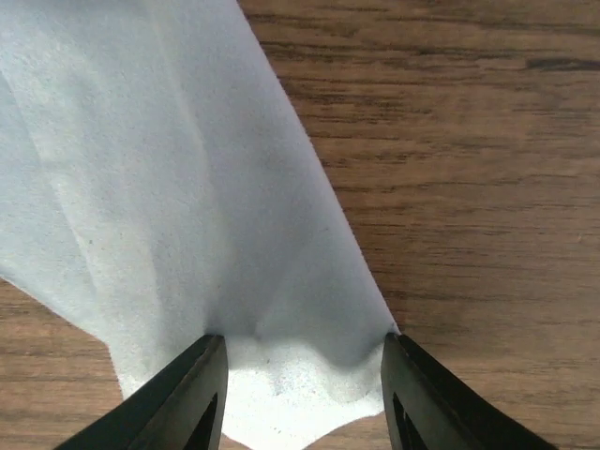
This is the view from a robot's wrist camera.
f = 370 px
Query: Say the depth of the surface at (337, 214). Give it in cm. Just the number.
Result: 8.2
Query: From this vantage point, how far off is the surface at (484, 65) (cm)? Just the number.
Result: 7.0
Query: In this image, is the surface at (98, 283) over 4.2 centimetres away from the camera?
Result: yep
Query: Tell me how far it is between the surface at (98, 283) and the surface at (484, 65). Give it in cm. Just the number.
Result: 9.9
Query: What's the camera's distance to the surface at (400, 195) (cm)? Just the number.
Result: 8.0
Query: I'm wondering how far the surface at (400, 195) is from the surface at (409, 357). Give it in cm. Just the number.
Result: 3.5
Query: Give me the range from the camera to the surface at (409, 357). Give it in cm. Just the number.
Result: 7.8
